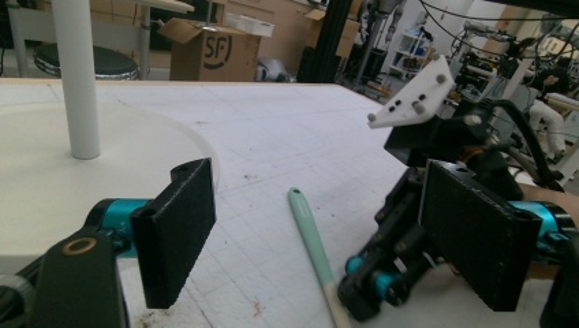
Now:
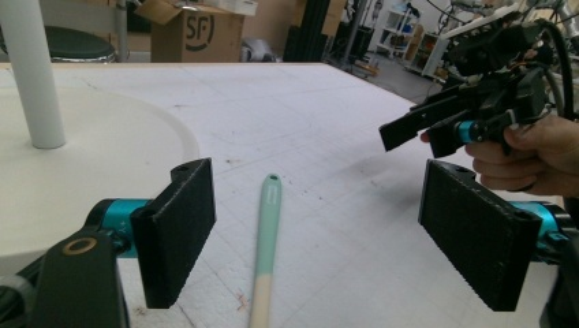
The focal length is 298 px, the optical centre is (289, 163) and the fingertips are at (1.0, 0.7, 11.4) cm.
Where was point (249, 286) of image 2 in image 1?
[264, 294]
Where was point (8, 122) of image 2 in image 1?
[46, 134]
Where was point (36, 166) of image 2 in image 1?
[73, 175]
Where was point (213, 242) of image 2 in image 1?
[232, 252]
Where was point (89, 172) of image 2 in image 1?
[120, 182]
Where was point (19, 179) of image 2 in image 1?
[60, 186]
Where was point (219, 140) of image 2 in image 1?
[237, 156]
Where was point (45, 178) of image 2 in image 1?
[82, 186]
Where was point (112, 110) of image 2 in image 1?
[141, 125]
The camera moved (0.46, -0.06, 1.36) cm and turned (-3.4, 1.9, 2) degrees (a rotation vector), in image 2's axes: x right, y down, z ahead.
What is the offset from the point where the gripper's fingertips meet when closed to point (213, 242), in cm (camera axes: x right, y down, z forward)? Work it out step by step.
Match in image 1: (232, 252)
Lens distortion: small, but there's too little parallax to triangulate reliably
Estimated depth: about 18.9 cm
Right of the camera = (x - centre x) * depth / focal length = (213 - 289) * 18.9 / 298 = -4.8 cm
Down from the camera = (y - centre y) * depth / focal length = (242 - 163) * 18.9 / 298 = 5.0 cm
Offset = (right, down, depth) - fingertips = (-4.8, 5.0, 18.9) - (1.0, 0.7, 11.4) = (-5.8, 4.3, 7.5) cm
Is that point where the fingertips would close? no
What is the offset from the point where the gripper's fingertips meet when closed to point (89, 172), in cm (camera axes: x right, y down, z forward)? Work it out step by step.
Match in image 1: (120, 182)
Lens distortion: small
With the camera's turn undone = (120, 182) rotated by (3.4, -1.9, -2) degrees = (108, 171)
Shift in x = 108 - 89 = 19 px
Pixels from centre = 108 - 289 = -181 px
Depth = (focal length * move right - pixels from centre * move ahead) / shift = (298 * 0.46 - (-181) * 1.36) / 19 = (137.08 - (-246.16)) / 19 = 383.24 / 19 = 20.2 cm
Right of the camera = (x - centre x) * depth / focal length = (89 - 289) * 20.2 / 298 = -13.6 cm
Down from the camera = (y - centre y) * depth / focal length = (172 - 163) * 20.2 / 298 = 0.6 cm
Offset = (right, down, depth) - fingertips = (-13.6, 0.6, 20.2) - (1.0, 0.7, 11.4) = (-14.6, -0.1, 8.8) cm
Is that point where the fingertips would close? no
